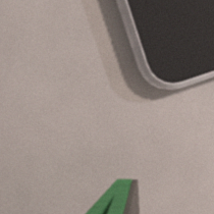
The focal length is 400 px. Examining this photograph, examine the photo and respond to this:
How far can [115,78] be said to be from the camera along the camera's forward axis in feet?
0.44

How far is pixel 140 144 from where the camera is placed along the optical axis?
0.445ft

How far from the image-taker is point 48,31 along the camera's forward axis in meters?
0.13

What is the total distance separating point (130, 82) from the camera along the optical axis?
13.5cm

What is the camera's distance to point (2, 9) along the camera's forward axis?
0.13 m

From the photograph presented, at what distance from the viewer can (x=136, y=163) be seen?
0.14m

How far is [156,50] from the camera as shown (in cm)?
12.7
